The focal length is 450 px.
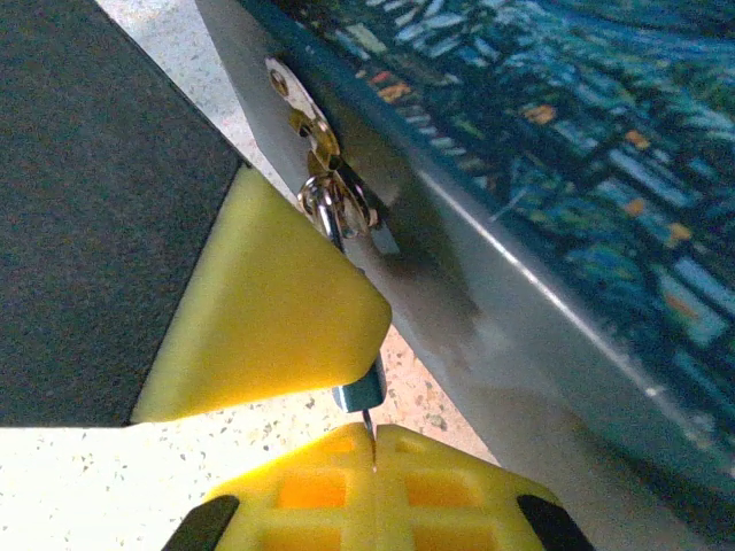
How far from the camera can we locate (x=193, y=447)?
164 mm

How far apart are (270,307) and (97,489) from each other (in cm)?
16.6

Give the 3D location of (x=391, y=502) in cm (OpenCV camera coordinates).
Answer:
(0.3, 3.1, 6.3)

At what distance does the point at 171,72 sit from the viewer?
0.260m

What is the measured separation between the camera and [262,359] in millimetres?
59

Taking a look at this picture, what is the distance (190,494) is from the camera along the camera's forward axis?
0.515 ft

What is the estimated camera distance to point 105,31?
0.045 metres

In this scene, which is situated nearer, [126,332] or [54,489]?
[126,332]

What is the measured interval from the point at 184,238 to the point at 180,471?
143mm

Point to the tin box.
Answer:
[643,172]

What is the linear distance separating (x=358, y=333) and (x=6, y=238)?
0.048 m

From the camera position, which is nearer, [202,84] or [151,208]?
[151,208]

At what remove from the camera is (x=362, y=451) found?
3.04 inches

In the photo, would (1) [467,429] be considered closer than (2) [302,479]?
No

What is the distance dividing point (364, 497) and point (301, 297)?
0.030 metres

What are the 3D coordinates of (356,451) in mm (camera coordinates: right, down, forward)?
(-2, 30, 77)

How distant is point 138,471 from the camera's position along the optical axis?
0.168 metres

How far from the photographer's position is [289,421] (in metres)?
0.155
